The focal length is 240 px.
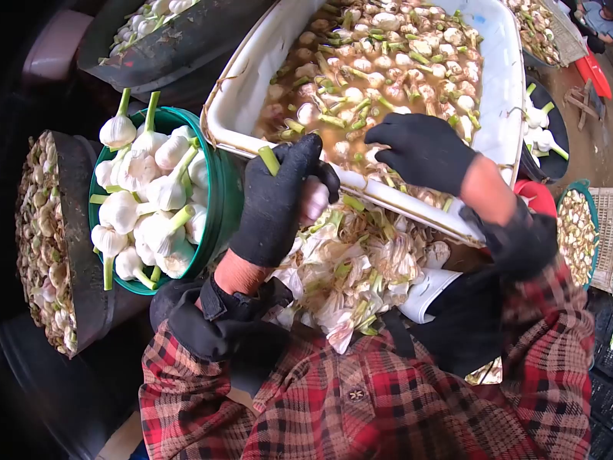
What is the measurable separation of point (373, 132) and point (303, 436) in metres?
0.33

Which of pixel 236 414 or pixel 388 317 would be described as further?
pixel 388 317

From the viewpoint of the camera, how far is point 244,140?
0.29m

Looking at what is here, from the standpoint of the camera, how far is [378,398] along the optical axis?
17.9 centimetres

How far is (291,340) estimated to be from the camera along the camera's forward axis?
0.36m

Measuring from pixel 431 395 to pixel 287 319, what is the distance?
1.142ft

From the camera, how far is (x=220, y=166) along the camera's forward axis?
0.32 meters

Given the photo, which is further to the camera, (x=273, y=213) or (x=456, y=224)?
(x=456, y=224)

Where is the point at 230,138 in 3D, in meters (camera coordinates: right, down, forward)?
(-0.105, -0.124, 0.294)

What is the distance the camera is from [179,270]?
33.2 cm

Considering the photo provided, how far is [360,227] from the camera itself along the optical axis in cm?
42.7

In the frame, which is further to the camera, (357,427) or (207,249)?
(207,249)

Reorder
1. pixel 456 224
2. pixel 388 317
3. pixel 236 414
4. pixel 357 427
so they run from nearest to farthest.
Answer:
pixel 357 427 < pixel 236 414 < pixel 456 224 < pixel 388 317

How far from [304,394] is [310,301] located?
0.19 m

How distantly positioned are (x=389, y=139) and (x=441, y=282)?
1.123 feet

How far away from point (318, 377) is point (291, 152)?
238 millimetres

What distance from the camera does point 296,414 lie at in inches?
7.15

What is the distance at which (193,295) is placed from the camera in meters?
0.22

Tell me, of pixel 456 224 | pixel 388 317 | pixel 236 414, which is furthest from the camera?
pixel 388 317

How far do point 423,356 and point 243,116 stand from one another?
0.52m

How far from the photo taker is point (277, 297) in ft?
0.81

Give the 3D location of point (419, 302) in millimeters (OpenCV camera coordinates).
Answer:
(224, 146, 420)

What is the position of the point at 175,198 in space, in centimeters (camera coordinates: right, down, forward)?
(-17.2, -4.2, 27.2)
